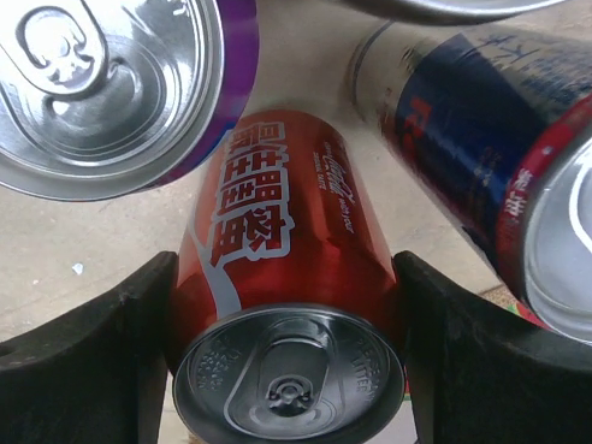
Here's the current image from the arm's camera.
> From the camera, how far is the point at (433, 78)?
12 centimeters
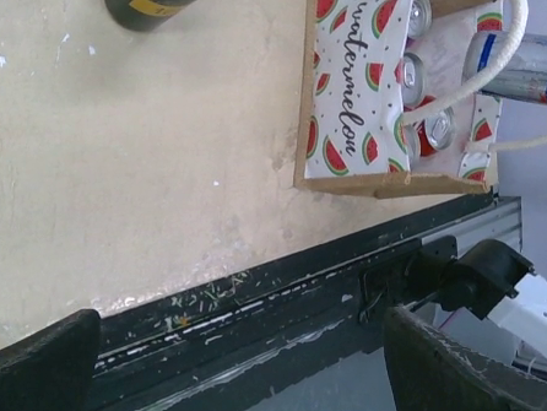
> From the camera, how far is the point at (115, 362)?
43 centimeters
